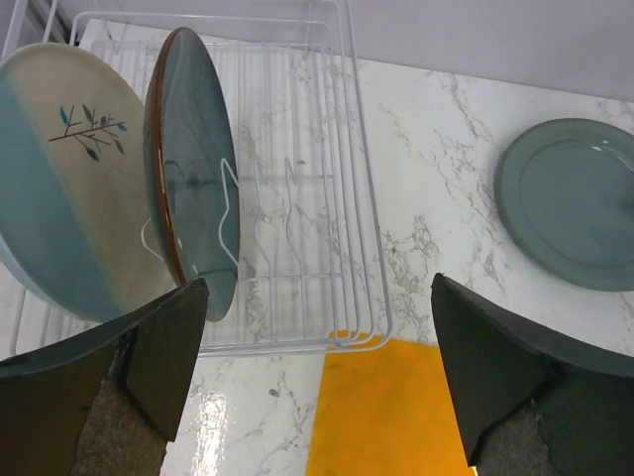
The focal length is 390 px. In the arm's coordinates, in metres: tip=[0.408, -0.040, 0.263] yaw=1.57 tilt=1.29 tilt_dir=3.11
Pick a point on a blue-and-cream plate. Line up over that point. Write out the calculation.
Blue-and-cream plate: pixel (69, 169)
Where the gripper would land: (293, 359)
Gap right in the picture ≈ -0.163 m
Gap up in the picture ≈ 0.108 m
Picture right, in the arm's axes = (cos(yaw), sin(yaw)) = (cos(1.57), sin(1.57)) = (0.001, 1.000)
Picture up, in the arm's axes = (-sin(yaw), cos(yaw)) = (-1.000, 0.001)
Move = gap right · picture right + gap up · picture up = -0.163 · (0.001, 1.000) + 0.108 · (-1.000, 0.001) = (-0.108, -0.163) m
Goal = tip + move = (0.408, -0.040) + (-0.108, -0.163) = (0.300, -0.203) m
Distance to move = √((-0.108)² + (-0.163)²) = 0.196 m
Lined up before the move (within 0.02 m)? 0.196 ≥ 0.02, so no
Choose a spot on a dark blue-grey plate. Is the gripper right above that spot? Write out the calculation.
Dark blue-grey plate: pixel (193, 178)
Where the gripper would land: (293, 359)
Gap right in the picture ≈ -0.077 m
Gap up in the picture ≈ 0.102 m
Picture right, in the arm's axes = (cos(yaw), sin(yaw)) = (cos(1.57), sin(1.57)) = (0.001, 1.000)
Picture up, in the arm's axes = (-sin(yaw), cos(yaw)) = (-1.000, 0.001)
Move = gap right · picture right + gap up · picture up = -0.077 · (0.001, 1.000) + 0.102 · (-1.000, 0.001) = (-0.102, -0.077) m
Goal = tip + move = (0.408, -0.040) + (-0.102, -0.077) = (0.306, -0.117) m
Distance to move = √((-0.102)² + (-0.077)²) = 0.128 m
Lined up (within 0.02 m)? 0.128 ≥ 0.02, so no
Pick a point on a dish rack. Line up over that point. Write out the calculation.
Dish rack: pixel (362, 198)
Where the gripper would land: (293, 359)
Gap right in the picture ≈ 0.073 m
Gap up in the picture ≈ 0.176 m
Picture right, in the arm's axes = (cos(yaw), sin(yaw)) = (cos(1.57), sin(1.57)) = (0.001, 1.000)
Picture up, in the arm's axes = (-sin(yaw), cos(yaw)) = (-1.000, 0.001)
Move = gap right · picture right + gap up · picture up = 0.073 · (0.001, 1.000) + 0.176 · (-1.000, 0.001) = (-0.176, 0.073) m
Goal = tip + move = (0.408, -0.040) + (-0.176, 0.073) = (0.232, 0.033) m
Distance to move = √((-0.176)² + 0.073²) = 0.191 m
Lined up before the move (within 0.02 m)? 0.191 ≥ 0.02, so no
